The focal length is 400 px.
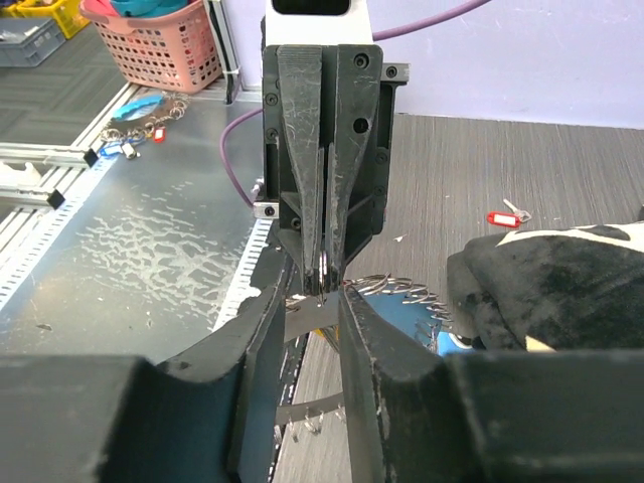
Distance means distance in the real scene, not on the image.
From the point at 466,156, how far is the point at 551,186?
0.488 ft

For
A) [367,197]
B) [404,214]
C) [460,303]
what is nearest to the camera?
[367,197]

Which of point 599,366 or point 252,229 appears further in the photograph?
point 252,229

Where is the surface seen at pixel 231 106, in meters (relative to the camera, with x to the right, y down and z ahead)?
(-0.185, -0.306, 0.863)

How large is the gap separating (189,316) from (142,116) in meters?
0.53

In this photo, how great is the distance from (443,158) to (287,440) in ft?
1.75

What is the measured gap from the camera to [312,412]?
457 mm

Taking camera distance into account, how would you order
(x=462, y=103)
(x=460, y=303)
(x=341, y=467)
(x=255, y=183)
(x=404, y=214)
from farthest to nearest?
(x=462, y=103), (x=255, y=183), (x=404, y=214), (x=460, y=303), (x=341, y=467)

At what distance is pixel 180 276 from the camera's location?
59.7 centimetres

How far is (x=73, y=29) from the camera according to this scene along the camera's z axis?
3.05m

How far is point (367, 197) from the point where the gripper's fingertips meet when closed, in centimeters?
8.6

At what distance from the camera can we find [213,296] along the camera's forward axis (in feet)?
1.87

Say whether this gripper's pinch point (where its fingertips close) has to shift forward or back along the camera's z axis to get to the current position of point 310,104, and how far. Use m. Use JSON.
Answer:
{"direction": "forward", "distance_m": 0.040}

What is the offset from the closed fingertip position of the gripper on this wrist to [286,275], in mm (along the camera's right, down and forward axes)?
(-42, 25, 427)

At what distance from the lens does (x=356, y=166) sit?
0.588ft

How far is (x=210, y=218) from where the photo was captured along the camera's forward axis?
0.66 m

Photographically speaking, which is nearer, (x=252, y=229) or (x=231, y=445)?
(x=231, y=445)

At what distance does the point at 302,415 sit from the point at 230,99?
2.258 feet

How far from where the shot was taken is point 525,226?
60.1cm

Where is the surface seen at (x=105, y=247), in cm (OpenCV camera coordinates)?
(-34.7, 0.2, 64.5)

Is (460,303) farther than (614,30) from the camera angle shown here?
No

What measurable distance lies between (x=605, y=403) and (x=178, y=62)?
948 millimetres

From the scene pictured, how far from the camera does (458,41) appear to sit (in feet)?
2.35

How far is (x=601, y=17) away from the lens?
63.9 cm

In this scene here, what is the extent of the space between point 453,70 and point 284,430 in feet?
2.29

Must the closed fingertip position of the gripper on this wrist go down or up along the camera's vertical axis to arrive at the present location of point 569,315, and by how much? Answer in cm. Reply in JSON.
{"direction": "down", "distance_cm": 4.5}

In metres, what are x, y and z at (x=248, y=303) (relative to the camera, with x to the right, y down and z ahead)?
(-0.096, 0.081, 0.557)
